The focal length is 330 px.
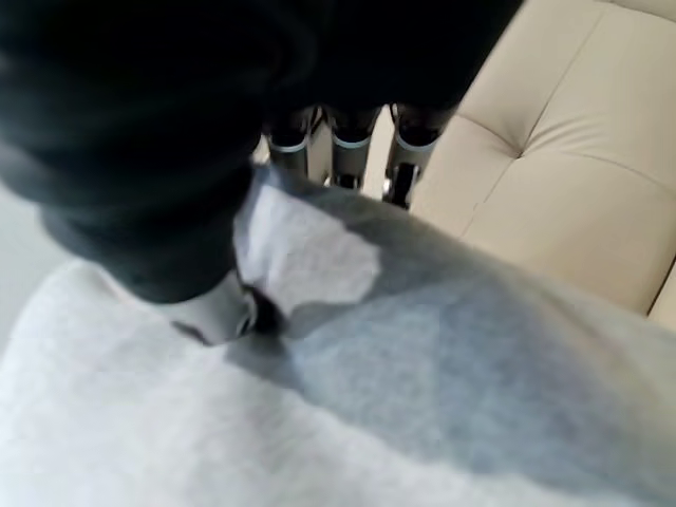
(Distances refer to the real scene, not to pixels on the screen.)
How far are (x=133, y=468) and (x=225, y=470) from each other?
2.3 cm

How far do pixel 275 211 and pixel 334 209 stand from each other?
18 millimetres

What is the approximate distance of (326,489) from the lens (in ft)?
0.227

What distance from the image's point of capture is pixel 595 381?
71 mm

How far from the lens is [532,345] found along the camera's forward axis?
0.074m

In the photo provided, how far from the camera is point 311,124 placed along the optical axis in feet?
0.386

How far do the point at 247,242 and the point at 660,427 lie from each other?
0.105 m

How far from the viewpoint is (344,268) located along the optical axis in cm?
9.0

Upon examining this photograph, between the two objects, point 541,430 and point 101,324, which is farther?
point 101,324

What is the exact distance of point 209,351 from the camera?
9.0 centimetres

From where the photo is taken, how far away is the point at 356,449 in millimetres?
72

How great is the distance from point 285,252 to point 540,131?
0.573 metres

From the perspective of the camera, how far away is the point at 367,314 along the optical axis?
0.085 metres

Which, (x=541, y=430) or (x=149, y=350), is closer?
(x=541, y=430)

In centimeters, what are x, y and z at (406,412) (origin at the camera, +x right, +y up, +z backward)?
(1.8, -3.1, -7.4)

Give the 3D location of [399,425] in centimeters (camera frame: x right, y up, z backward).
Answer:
(1.7, -3.4, -7.3)

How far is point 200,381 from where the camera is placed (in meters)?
0.086

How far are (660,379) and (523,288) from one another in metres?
0.034

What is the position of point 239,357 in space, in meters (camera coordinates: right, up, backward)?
(-0.022, -0.023, -0.088)
